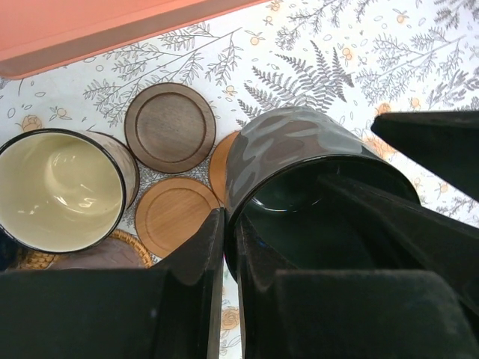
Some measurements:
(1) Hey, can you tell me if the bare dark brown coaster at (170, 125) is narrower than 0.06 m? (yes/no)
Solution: no
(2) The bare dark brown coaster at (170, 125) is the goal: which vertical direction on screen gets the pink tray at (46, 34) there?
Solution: down
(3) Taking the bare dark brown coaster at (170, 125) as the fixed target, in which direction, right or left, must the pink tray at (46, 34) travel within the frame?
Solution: right
